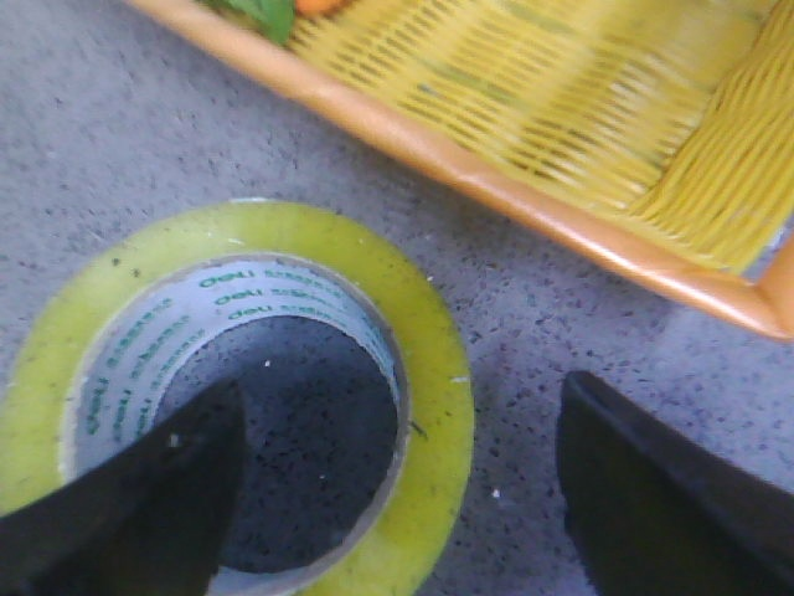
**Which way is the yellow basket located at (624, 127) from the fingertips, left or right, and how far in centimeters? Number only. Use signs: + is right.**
8.3

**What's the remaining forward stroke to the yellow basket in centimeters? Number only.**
12.5

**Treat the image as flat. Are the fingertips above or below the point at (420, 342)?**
Below.

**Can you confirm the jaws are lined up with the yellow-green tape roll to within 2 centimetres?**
No.

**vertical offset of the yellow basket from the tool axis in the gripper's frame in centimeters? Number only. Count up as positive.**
4.4

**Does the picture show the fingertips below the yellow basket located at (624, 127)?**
Yes.

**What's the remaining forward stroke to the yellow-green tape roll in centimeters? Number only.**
5.2

